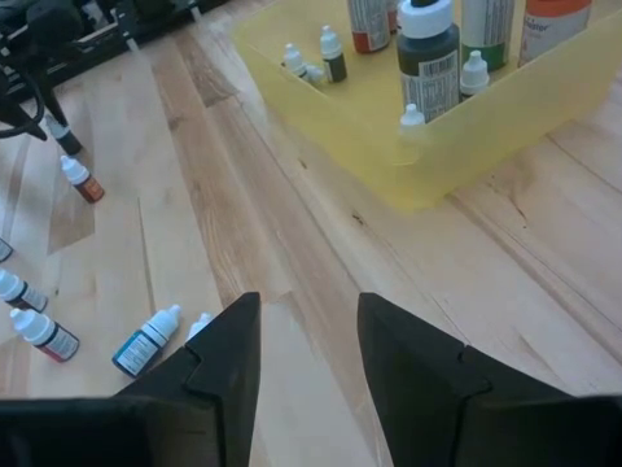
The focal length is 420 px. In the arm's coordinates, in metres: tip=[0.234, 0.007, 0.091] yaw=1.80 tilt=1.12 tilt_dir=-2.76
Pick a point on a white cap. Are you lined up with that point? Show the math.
White cap: pixel (425, 21)
Where the gripper would land, going straight down: (365, 439)
Gap right in the picture ≈ 0.073 m
Gap up in the picture ≈ 0.190 m
Picture right, in the arm's axes = (cos(yaw), sin(yaw)) = (cos(1.80), sin(1.80)) = (-0.227, 0.974)
Picture up, in the arm's axes = (-sin(yaw), cos(yaw)) = (-0.974, -0.227)
Move = gap right · picture right + gap up · picture up = 0.073 · (-0.227, 0.974) + 0.190 · (-0.974, -0.227) = (-0.202, 0.028) m
New position = tip + move = (0.234, 0.007) + (-0.202, 0.028) = (0.032, 0.035) m
Distance to move = √((-0.202)² + 0.028²) = 0.204 m
Lined up (within 0.02 m)? 0.204 ≥ 0.02, so no
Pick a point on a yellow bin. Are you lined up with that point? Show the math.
Yellow bin: pixel (414, 166)
Where the gripper would land, going straight down: (365, 439)
Gap right in the picture ≈ 0.049 m
Gap up in the picture ≈ 0.124 m
Picture right, in the arm's axes = (cos(yaw), sin(yaw)) = (cos(1.80), sin(1.80)) = (-0.227, 0.974)
Picture up, in the arm's axes = (-sin(yaw), cos(yaw)) = (-0.974, -0.227)
Move = gap right · picture right + gap up · picture up = 0.049 · (-0.227, 0.974) + 0.124 · (-0.974, -0.227) = (-0.132, 0.020) m
New position = tip + move = (0.234, 0.007) + (-0.132, 0.020) = (0.102, 0.027) m
Distance to move = √((-0.132)² + 0.020²) = 0.134 m
Lined up (within 0.02 m)? 0.134 ≥ 0.02, so no
